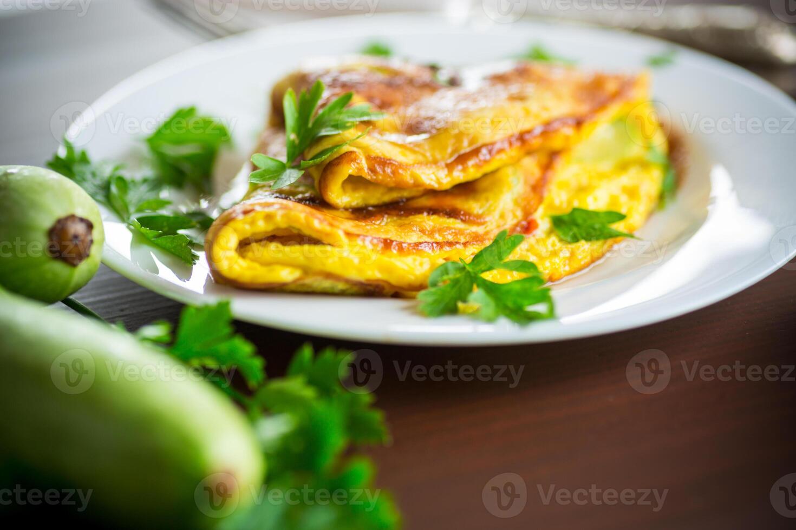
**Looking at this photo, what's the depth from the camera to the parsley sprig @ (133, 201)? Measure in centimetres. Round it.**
Somewhere near 37 cm.

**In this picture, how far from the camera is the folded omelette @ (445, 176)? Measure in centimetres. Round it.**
The depth is 34 cm.

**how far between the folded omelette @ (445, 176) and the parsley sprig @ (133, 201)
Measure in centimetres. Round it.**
About 11 cm, straight-line.

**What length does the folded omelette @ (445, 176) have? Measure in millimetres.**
My estimate is 154 mm.

